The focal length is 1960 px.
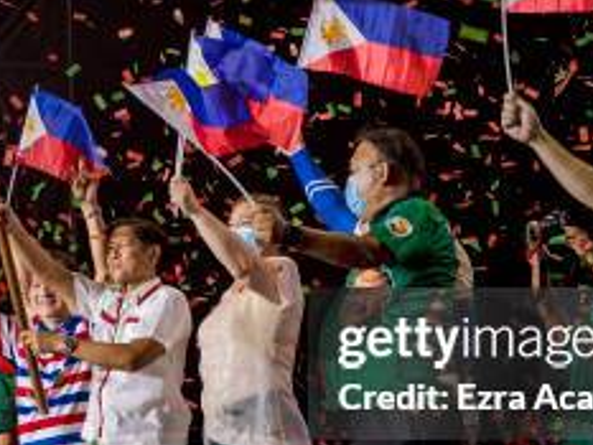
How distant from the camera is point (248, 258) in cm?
572

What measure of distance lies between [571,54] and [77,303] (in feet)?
15.3

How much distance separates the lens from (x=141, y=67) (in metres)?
10.1

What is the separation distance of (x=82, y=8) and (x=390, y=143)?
498 cm

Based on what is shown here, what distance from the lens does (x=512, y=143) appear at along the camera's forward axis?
34.0 ft

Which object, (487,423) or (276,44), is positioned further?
(276,44)

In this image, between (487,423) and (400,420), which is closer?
(400,420)

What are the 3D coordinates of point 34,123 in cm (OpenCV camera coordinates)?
(-106, -40, 790)

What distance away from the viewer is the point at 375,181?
5.27 meters

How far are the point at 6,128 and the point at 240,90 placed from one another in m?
2.74

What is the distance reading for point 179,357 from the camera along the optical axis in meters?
5.99

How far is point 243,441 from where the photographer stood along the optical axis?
5571 millimetres

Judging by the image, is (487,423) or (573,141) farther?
(573,141)

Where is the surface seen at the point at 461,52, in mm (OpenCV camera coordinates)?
(876, -905, 10473)

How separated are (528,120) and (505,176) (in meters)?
5.55

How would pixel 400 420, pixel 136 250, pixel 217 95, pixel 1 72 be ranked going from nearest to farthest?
pixel 400 420 → pixel 136 250 → pixel 217 95 → pixel 1 72

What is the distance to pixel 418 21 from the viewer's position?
25.7 feet

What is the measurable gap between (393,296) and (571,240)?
5.11ft

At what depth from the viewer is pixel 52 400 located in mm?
6285

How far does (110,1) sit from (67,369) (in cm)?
411

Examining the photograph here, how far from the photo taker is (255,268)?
5.73m

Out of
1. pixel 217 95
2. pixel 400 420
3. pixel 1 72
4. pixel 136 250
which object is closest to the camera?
pixel 400 420

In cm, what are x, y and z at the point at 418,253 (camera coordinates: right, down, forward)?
(32, 8, 515)
